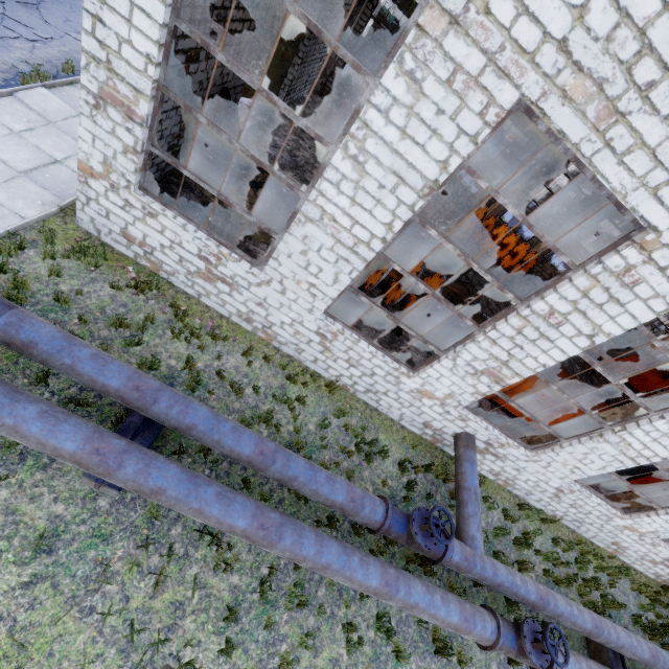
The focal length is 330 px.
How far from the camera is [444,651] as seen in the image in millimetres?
6863

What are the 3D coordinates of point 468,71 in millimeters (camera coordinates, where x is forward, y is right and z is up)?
(4277, 1718, 3362)

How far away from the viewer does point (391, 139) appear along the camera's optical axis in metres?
5.00

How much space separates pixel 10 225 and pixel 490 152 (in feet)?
143

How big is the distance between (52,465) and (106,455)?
1448mm

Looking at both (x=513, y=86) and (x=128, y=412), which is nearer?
(x=513, y=86)

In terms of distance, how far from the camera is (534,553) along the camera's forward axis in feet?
33.4

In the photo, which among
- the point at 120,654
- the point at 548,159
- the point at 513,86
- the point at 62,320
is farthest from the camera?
the point at 548,159

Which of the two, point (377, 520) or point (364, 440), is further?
point (364, 440)

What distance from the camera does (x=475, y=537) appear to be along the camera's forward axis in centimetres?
756

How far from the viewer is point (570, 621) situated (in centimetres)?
791

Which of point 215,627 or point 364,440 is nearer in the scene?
point 215,627

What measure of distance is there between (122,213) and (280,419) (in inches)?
221

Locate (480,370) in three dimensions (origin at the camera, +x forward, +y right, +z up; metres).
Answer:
(7.75, 3.38, -0.84)

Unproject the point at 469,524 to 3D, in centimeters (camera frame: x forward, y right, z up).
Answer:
(777, 314, -440)

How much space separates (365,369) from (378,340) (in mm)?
2339

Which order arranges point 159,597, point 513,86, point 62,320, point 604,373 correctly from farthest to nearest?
point 604,373 → point 62,320 → point 159,597 → point 513,86

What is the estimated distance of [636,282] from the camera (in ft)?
18.3

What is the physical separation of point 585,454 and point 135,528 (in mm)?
10508

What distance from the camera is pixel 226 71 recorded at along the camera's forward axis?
901 centimetres

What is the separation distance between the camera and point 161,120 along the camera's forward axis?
7633mm

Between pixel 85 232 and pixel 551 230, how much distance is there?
25667 millimetres

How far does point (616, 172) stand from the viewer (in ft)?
15.2
